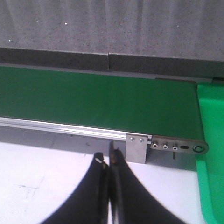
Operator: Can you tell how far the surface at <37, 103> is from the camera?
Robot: 40.8 cm
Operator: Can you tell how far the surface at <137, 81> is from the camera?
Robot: 45.0 cm
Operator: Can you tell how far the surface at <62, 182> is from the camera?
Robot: 37.2 cm
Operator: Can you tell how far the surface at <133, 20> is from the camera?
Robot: 63.3 cm
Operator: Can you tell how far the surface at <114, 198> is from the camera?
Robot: 8.8 cm
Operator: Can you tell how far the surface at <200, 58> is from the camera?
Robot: 46.7 cm
